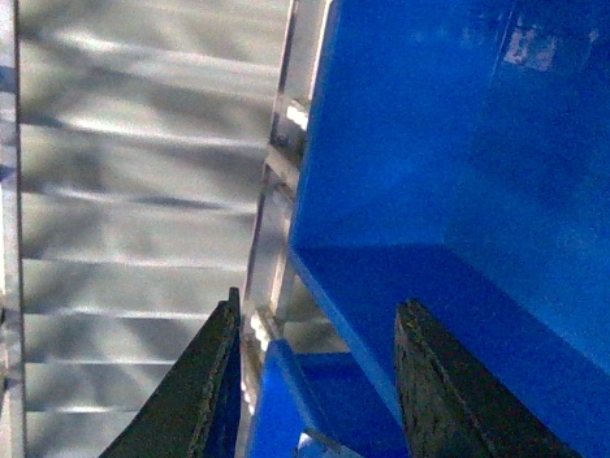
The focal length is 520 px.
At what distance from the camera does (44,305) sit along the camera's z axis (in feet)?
3.612

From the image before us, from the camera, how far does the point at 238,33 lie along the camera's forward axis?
98.4 cm

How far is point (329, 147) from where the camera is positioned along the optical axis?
0.477 meters

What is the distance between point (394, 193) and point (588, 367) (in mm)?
218

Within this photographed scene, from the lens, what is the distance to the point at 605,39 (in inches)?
15.39

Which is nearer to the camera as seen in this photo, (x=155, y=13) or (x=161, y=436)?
(x=161, y=436)

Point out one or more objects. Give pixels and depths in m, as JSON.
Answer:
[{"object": "blue box", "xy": [485, 145], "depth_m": 0.497}]

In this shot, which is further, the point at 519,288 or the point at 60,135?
the point at 60,135

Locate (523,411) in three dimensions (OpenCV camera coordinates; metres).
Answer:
(0.029, 0.024, 0.072)

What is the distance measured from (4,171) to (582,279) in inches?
37.02

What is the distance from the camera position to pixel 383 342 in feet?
1.246

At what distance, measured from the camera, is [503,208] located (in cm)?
47.7

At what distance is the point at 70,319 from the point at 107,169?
0.360 m

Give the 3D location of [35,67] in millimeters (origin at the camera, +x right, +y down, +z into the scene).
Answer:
(-493, -297, 906)

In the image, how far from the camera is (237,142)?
42.15 inches

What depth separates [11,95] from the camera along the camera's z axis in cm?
87.2

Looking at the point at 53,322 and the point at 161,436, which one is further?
the point at 53,322

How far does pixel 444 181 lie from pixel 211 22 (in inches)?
25.44
